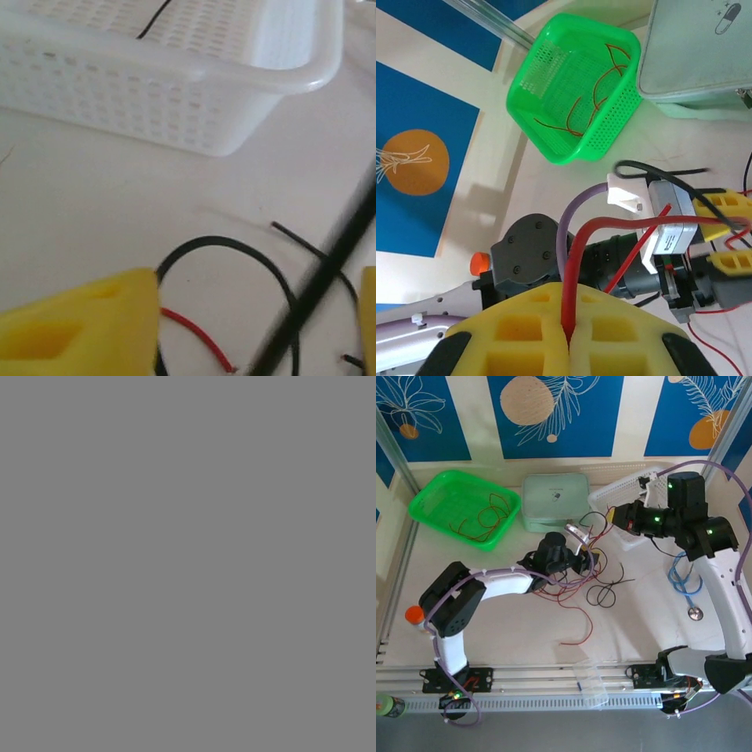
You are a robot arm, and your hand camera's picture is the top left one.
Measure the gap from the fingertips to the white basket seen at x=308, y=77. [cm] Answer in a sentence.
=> The Euclidean distance from the gripper fingertips to the white basket seen at x=308, y=77 is 12.6 cm.
